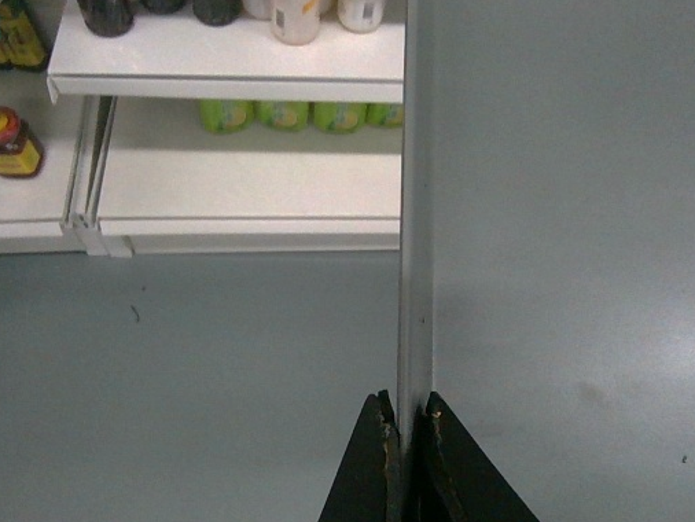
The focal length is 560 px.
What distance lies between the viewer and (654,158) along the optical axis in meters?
0.125

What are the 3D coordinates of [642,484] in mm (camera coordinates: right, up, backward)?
(56, -43, -102)

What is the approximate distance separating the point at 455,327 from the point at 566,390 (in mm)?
25

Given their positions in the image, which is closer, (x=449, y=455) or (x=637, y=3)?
(x=449, y=455)

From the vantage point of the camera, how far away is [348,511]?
6.8 cm

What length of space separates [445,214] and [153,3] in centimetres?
79.5

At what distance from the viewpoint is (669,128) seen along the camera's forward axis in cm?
12.8

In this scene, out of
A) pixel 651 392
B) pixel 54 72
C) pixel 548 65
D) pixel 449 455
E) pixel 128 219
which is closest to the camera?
pixel 449 455

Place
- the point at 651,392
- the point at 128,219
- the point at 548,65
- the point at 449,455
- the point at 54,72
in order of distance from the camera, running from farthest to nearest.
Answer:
the point at 128,219
the point at 54,72
the point at 548,65
the point at 651,392
the point at 449,455

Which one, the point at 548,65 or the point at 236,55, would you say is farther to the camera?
the point at 236,55

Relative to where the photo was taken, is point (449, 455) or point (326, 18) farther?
point (326, 18)

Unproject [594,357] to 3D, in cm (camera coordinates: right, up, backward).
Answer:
(5.0, -1.9, -11.0)

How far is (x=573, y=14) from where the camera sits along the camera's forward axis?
0.443ft

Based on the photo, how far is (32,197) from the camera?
90.5 cm

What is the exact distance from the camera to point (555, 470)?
103 millimetres

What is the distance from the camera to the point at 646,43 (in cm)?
13.4

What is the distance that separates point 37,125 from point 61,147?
0.064m

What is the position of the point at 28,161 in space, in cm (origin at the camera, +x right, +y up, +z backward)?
(-51.1, 16.0, -89.8)

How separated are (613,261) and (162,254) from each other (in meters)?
0.992

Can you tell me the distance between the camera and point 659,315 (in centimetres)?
11.3

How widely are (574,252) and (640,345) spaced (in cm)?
2.3

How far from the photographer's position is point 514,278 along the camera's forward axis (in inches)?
4.45

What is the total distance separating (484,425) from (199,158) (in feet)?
3.065
